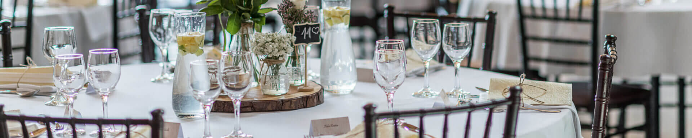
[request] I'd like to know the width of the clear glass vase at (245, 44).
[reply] around 0.08 m
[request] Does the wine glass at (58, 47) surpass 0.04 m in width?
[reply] yes
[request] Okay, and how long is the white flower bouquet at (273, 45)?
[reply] around 0.10 m
